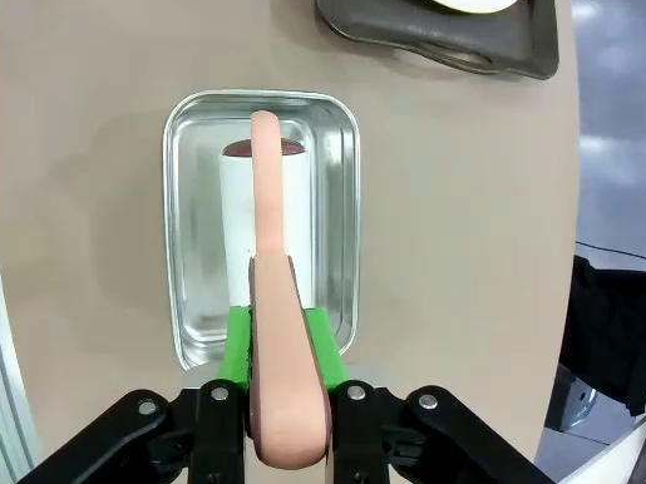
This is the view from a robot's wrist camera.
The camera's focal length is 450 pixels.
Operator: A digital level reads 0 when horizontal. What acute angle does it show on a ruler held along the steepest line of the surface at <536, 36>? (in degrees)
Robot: 44°
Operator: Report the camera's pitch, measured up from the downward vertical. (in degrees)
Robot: 27°
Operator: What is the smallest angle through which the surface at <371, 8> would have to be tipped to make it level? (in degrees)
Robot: 3°
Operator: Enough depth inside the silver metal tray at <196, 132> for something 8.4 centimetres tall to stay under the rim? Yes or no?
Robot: no
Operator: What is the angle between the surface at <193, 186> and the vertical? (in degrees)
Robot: 88°
